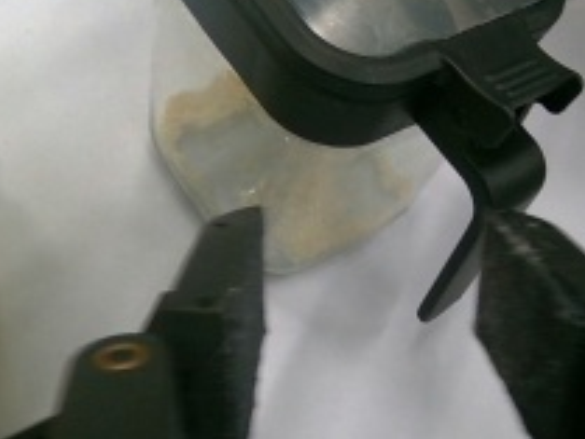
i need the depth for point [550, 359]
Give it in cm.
7.8 cm.
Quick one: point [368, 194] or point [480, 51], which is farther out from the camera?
Point [368, 194].
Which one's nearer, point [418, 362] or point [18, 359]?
Point [18, 359].
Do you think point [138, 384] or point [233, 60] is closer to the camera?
Point [138, 384].
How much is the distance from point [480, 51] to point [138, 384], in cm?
9.4 cm.
